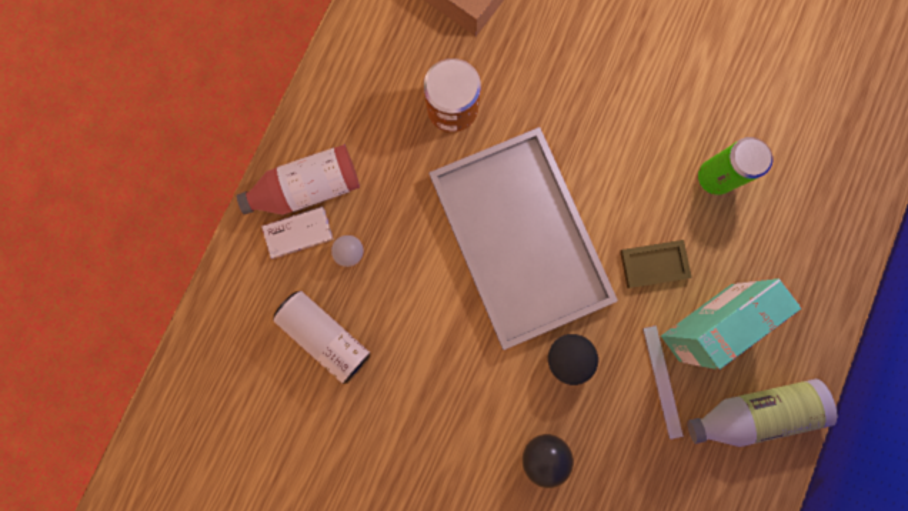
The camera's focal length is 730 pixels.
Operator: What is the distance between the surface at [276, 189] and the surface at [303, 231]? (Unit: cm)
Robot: Approx. 7.6 cm
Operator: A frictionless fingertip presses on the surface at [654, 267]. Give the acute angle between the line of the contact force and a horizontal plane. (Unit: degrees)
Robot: Approx. 90°
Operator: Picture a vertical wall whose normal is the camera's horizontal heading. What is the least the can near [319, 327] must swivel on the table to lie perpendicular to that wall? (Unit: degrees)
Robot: Approx. 46°
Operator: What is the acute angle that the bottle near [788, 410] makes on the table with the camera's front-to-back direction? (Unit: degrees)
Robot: Approx. 81°
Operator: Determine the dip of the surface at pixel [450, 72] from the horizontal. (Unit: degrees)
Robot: Approx. 0°
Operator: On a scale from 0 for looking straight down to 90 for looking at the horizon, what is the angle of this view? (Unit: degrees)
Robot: Approx. 5°
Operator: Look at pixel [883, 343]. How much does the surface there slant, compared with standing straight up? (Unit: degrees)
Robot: Approx. 0°
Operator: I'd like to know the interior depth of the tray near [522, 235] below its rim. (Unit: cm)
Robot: Approx. 1.9 cm
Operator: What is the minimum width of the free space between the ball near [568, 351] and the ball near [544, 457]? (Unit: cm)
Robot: Approx. 6.7 cm
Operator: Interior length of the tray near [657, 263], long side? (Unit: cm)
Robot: Approx. 7.0 cm
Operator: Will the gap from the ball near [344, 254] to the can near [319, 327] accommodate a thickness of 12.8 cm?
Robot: No
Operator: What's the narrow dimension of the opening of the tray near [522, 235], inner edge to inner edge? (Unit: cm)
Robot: Approx. 15.0 cm
